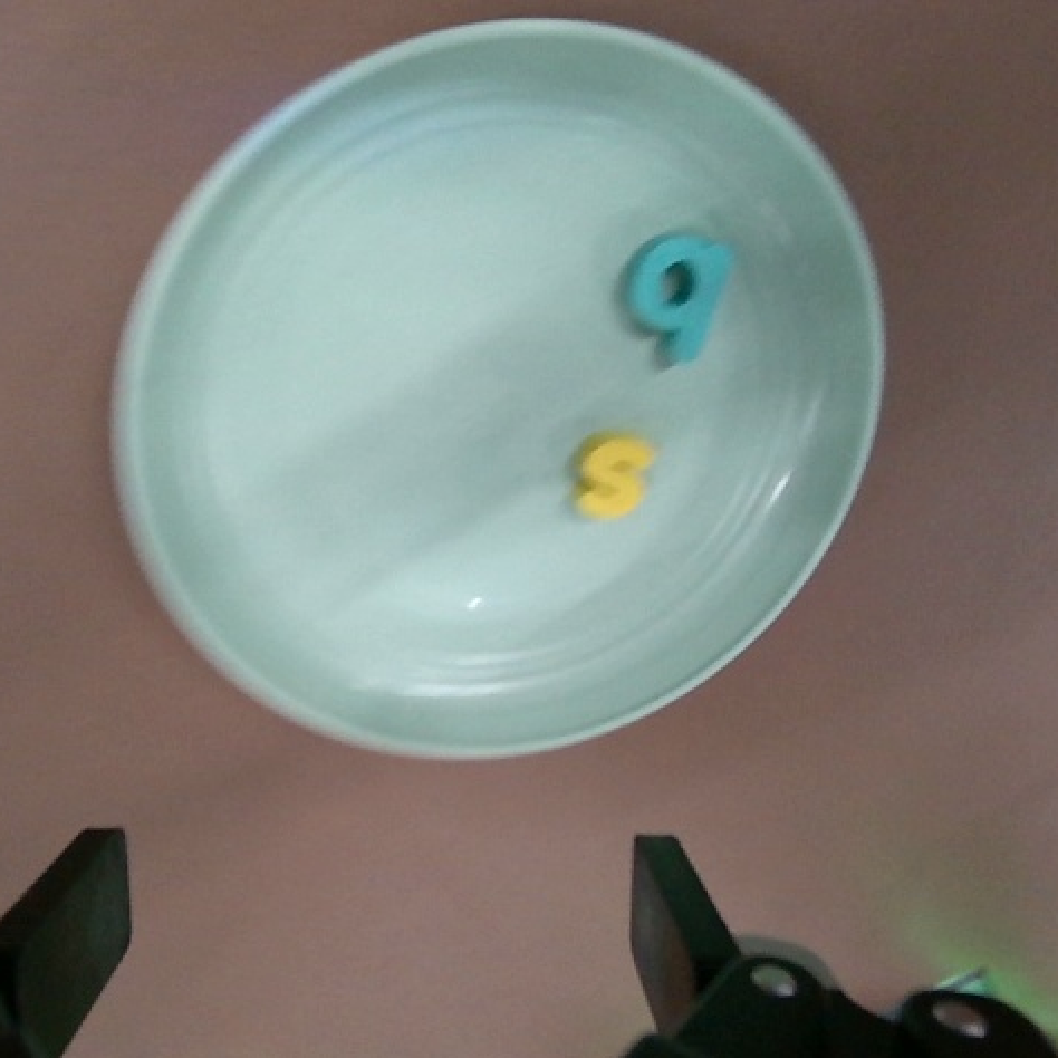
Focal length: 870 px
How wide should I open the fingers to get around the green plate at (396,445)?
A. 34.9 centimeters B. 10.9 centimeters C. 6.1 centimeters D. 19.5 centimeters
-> D
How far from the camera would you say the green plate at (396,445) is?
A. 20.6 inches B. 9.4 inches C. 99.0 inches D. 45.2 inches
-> B
